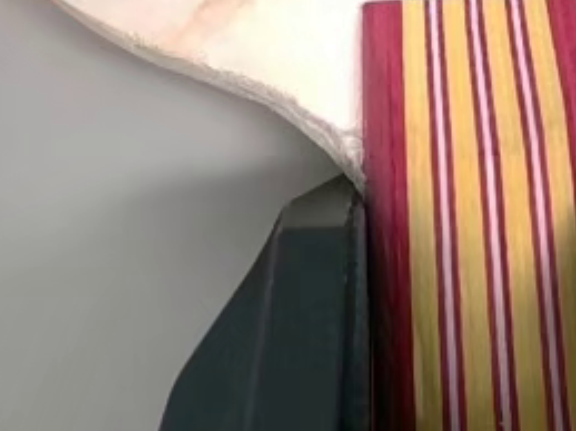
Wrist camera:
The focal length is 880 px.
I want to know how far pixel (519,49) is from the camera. Around 86mm.
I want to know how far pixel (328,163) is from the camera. Around 113mm.
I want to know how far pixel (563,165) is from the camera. Around 83mm.
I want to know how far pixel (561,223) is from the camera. Around 81mm.
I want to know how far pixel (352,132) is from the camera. Around 91mm.
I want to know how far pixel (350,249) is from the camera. Around 76mm.
